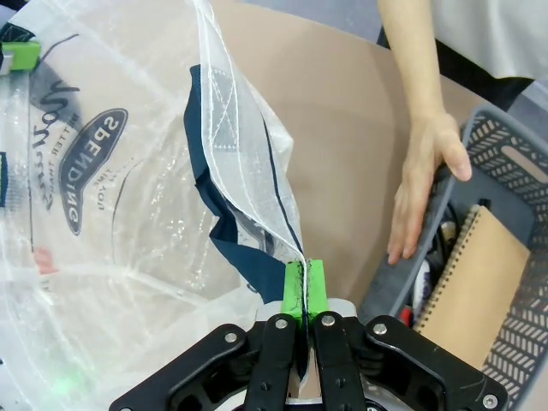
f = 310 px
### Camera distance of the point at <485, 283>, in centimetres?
The camera is 34.4 centimetres from the point at <485, 283>.

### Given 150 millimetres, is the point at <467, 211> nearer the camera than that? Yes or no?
No.

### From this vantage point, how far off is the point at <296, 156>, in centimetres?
39.0 centimetres or so.

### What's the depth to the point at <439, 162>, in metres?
0.276 metres or so.

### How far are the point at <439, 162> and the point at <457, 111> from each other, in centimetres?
The distance is about 18.3 centimetres.

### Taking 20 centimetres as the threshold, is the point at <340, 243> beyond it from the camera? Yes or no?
Yes.

